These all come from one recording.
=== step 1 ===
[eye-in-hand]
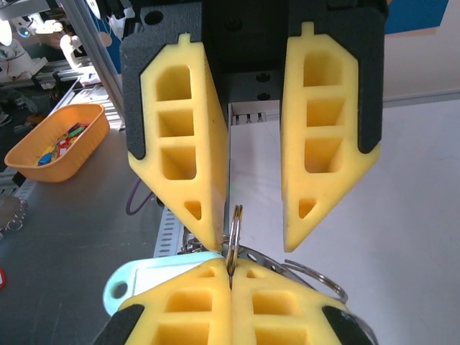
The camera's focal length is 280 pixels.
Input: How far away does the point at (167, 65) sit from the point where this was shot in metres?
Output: ~0.085 m.
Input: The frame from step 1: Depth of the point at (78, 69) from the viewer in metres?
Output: ~1.074 m.
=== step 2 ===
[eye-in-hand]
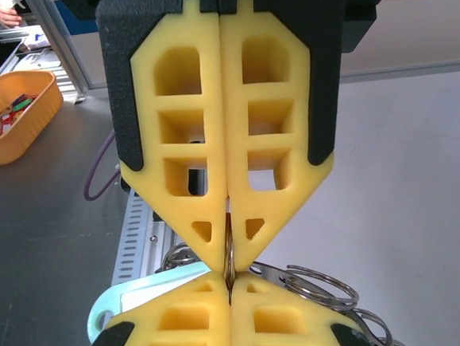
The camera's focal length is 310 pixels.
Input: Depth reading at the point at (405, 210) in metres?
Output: ~0.460 m.
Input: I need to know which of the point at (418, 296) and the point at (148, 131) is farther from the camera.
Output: The point at (418, 296).
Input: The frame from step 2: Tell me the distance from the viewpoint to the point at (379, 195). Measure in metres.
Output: ~0.481 m.
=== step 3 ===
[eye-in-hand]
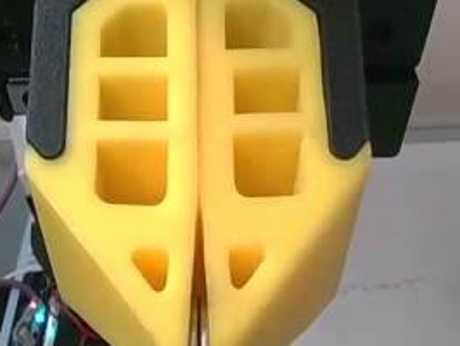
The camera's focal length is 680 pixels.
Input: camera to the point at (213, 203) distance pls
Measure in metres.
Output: ~0.095 m.
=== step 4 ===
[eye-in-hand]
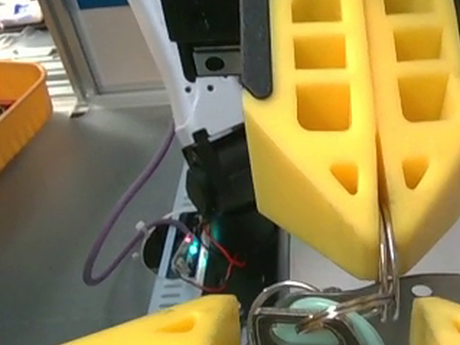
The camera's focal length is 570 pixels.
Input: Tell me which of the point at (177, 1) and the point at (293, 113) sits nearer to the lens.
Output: The point at (293, 113).
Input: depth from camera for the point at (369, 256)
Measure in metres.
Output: ~0.099 m.
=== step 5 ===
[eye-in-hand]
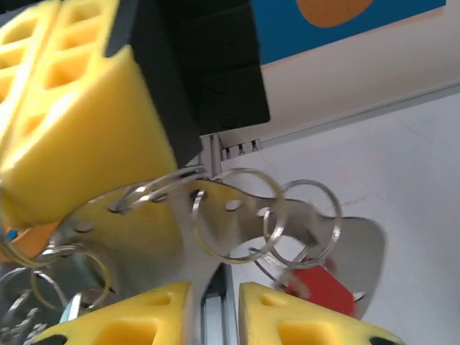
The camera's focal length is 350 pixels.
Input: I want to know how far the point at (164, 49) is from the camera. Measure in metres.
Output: ~0.098 m.
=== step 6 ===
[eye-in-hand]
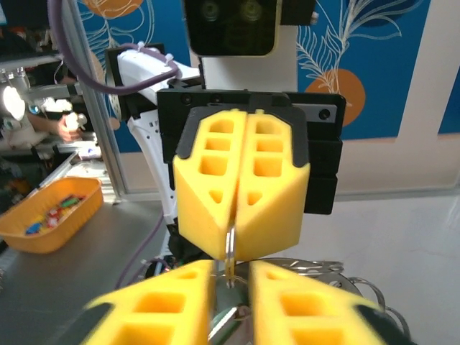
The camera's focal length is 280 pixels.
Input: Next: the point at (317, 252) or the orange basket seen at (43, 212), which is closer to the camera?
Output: The point at (317, 252).
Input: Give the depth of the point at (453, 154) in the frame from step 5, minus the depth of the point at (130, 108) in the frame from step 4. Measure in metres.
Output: -0.239 m.
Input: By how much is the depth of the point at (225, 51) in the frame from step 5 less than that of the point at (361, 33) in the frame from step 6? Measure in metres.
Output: 0.507 m.
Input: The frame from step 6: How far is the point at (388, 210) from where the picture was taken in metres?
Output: ~0.702 m.
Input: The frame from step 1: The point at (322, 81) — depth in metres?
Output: ~0.087 m.
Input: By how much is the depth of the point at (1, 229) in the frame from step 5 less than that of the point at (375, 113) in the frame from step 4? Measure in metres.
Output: 0.039 m.
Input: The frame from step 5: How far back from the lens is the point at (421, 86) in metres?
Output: ~0.788 m.
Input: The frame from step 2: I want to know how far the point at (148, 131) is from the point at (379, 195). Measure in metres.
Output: ~0.481 m.
